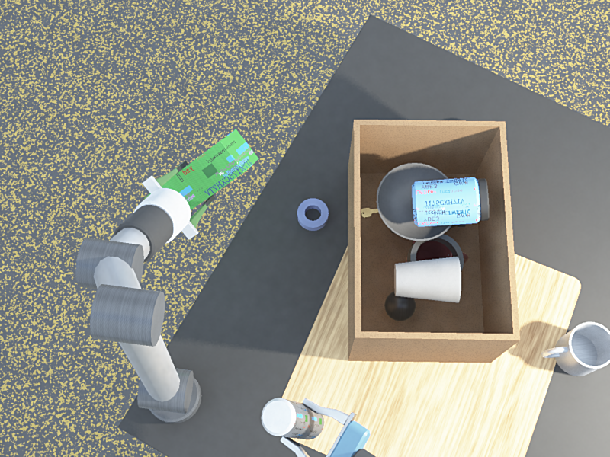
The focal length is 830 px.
Prompt: the depth at the box @ (213, 169)? Report lengths in m.
Response: Approximately 1.41 m.

Prompt: In this picture, how far from the camera is the mug @ (584, 347)? Report lengths in m.
Response: Approximately 1.52 m.

Prompt: Taking 0.5 m as the threshold, is the can @ (291, 420) beyond it from the camera?
Response: Yes.

Prompt: Which is closer: the spot at pixel (99, 259), the spot at pixel (54, 350)?
Response: The spot at pixel (99, 259).

Prompt: How much distance separates the camera from the spot at pixel (150, 283)? Report lengths in m.
Response: Approximately 2.43 m.

Prompt: Tell me the distance between the camera and the spot at pixel (219, 186). Report lengths in m.
Response: Approximately 1.42 m.

